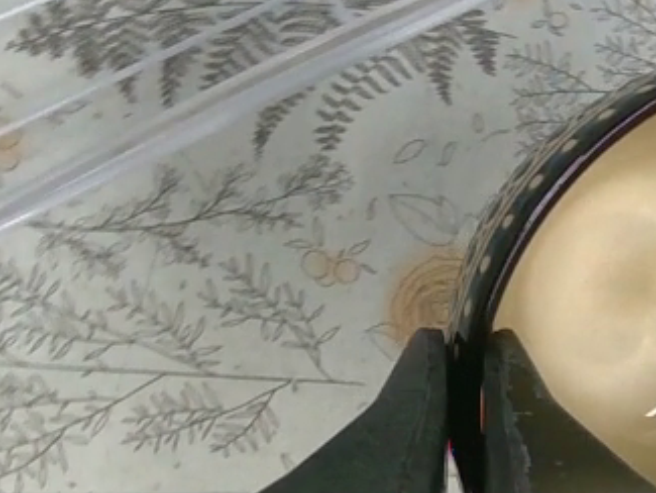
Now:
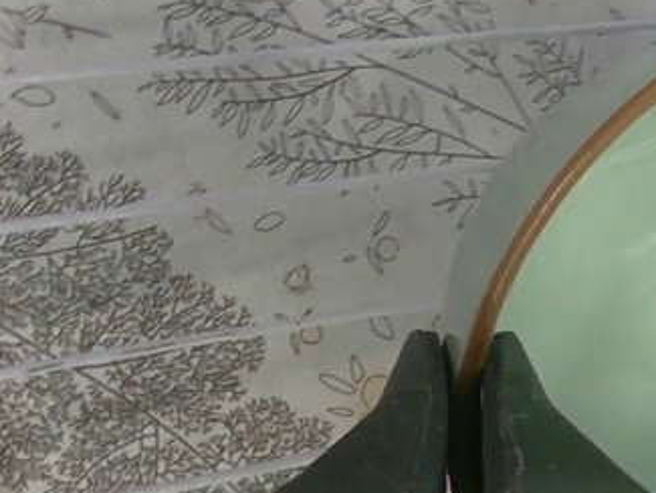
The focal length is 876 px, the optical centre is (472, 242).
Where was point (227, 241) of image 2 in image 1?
out of view
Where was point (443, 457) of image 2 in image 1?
on the gripper
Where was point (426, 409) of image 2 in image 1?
on the gripper
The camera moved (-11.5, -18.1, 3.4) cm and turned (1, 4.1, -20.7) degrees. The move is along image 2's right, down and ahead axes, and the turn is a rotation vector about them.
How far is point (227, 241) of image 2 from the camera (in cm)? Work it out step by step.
Same point in image 1: out of view, so can't triangulate
Depth by eye ~ 21.2 cm
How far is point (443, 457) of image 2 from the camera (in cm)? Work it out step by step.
Same point in image 1: it moves with the camera, so can't triangulate
Depth by eye ~ 9.1 cm
